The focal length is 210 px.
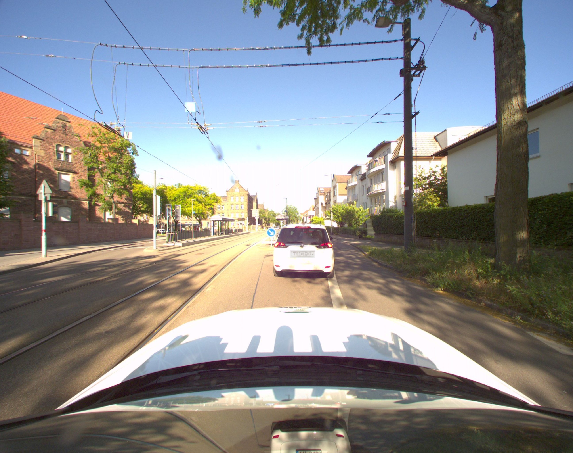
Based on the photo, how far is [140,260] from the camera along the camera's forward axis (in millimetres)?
10797

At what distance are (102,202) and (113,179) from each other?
4.17m

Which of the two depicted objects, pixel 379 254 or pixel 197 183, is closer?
pixel 379 254

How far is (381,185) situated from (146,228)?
111 feet

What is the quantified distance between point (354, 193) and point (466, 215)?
2810 cm

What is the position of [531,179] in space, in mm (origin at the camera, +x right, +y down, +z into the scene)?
(12686, -2349, 11272)

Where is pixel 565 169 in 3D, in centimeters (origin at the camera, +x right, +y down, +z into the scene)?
(1272, -256, 991)

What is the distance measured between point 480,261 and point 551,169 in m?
10.5

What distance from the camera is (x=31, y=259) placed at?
35.3 feet

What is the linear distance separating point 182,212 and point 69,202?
20.0m

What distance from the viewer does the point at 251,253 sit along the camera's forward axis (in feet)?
41.1

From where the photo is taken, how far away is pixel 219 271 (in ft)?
24.9

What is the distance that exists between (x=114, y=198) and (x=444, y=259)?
4608 cm

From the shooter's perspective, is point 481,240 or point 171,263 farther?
point 171,263

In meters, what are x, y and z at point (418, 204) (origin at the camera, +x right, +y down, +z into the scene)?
(10.92, -1.73, 18.29)

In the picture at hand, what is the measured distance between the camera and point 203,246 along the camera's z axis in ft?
58.0

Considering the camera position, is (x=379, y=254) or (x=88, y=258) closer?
(x=379, y=254)

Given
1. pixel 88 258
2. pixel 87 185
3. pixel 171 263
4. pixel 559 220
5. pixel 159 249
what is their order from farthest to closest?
pixel 87 185 → pixel 159 249 → pixel 88 258 → pixel 171 263 → pixel 559 220

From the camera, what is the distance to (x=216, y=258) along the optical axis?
1070 centimetres

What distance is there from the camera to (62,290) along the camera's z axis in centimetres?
559

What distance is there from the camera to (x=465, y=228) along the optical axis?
31.5 feet

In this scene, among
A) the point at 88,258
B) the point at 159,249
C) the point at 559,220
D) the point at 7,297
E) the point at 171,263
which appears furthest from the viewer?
the point at 159,249

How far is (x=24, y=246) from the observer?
15244mm
